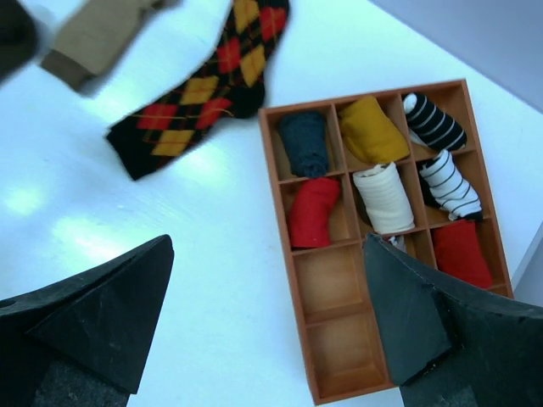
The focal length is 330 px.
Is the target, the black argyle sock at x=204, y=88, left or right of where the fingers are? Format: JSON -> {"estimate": "left"}
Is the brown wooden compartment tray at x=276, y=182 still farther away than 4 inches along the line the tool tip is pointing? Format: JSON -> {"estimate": true}
